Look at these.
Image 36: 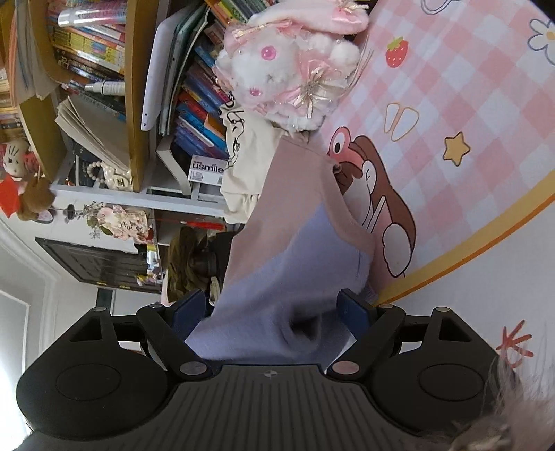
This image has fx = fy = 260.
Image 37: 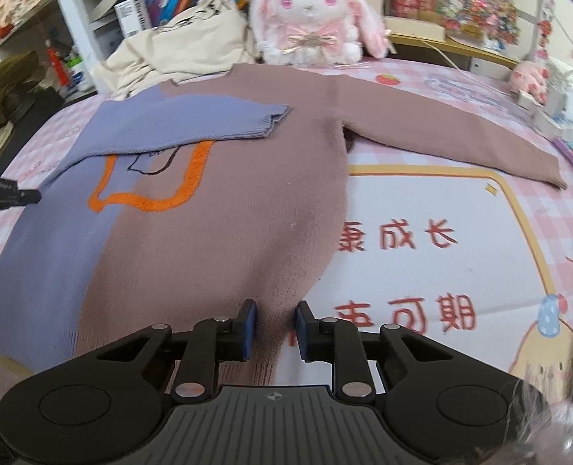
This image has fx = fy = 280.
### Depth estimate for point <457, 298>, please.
Approximately 16.2 cm.

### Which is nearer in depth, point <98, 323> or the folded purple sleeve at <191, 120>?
Point <98, 323>.

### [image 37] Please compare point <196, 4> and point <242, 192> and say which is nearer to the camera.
Point <242, 192>.

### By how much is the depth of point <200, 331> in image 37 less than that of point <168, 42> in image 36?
20.1 cm.

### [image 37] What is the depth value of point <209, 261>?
Approximately 16.8 cm.

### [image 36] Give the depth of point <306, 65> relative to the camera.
Approximately 26.7 cm.

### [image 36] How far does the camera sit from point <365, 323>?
Approximately 9.7 cm.

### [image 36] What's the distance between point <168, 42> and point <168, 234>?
Approximately 84.7 cm.

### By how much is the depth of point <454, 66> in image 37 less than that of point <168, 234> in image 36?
65.4 cm.

